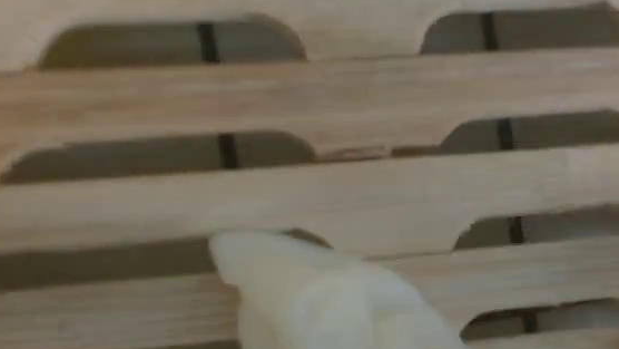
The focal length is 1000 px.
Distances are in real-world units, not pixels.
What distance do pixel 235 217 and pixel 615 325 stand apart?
6.2 centimetres

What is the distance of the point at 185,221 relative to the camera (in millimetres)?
146

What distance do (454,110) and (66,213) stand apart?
0.194 ft

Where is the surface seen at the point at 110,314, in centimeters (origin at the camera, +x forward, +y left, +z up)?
(14.2, 2.8, -2.0)

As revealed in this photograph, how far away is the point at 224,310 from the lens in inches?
5.71

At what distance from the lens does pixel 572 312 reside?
155mm

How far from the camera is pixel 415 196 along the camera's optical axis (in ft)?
0.494

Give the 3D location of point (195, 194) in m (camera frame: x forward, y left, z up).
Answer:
(0.146, 0.016, -0.003)

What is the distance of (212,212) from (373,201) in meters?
0.024

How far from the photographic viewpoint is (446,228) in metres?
0.151

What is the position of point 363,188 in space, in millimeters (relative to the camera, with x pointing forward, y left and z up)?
(150, -8, -2)

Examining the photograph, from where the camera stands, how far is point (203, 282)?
145 mm

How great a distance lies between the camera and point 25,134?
0.144m

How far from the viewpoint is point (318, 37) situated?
0.153m

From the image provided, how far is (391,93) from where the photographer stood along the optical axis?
0.503 ft

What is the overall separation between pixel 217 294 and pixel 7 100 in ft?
0.129
